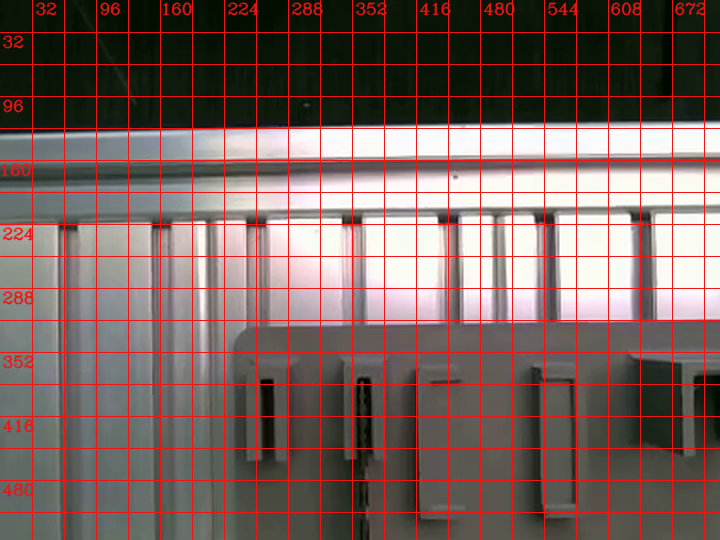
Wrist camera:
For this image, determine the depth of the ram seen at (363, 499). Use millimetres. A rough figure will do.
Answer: roughly 256 millimeters
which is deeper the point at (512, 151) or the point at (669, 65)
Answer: the point at (669, 65)
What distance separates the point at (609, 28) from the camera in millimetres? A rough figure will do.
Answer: roughly 1158 millimeters
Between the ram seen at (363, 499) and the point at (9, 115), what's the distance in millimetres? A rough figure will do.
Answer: roughly 1110 millimeters
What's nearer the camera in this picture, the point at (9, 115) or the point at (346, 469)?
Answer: the point at (346, 469)
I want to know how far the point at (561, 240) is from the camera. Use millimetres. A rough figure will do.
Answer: roughly 284 millimeters
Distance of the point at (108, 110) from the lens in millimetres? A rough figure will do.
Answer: roughly 1132 millimeters
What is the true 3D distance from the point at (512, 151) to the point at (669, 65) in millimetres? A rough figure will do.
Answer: roughly 1001 millimeters
